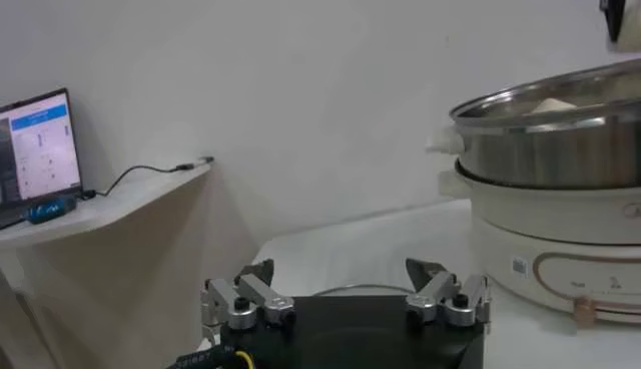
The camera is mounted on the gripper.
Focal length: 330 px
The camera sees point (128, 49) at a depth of 72.9 cm.
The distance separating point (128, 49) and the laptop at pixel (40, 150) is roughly 32.8 cm.
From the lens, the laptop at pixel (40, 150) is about 77.8 cm away.
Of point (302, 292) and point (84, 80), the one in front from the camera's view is point (302, 292).
